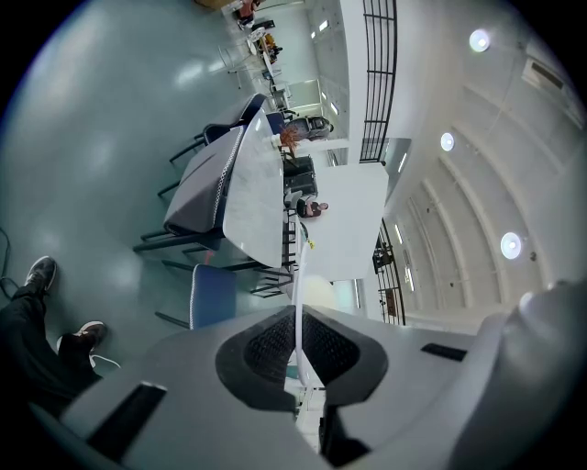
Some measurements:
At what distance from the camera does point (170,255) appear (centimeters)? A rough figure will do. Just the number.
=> 80
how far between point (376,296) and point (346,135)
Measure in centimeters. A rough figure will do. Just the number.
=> 546
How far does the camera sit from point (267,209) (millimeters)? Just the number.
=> 826
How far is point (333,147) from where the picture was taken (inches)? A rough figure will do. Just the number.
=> 156
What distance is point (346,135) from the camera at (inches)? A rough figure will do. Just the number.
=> 149
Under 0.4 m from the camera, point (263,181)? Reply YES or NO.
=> NO
